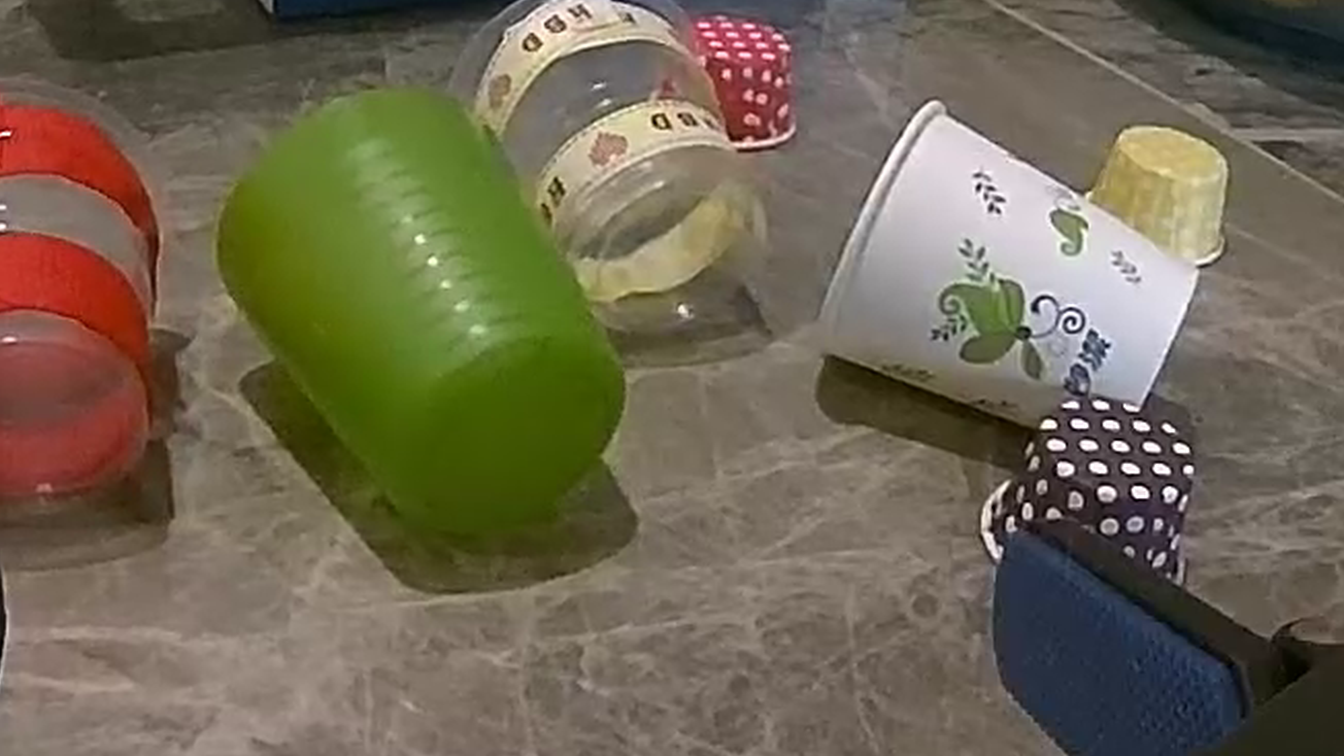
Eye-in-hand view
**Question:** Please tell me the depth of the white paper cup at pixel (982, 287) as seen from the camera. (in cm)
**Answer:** It's 34.4cm away.

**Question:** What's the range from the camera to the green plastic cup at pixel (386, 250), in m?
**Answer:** The depth is 0.317m.

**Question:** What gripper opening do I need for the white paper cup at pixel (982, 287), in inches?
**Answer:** Something like 2.3in.

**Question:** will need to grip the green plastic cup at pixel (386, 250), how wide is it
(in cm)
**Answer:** 6.1cm, roughly.

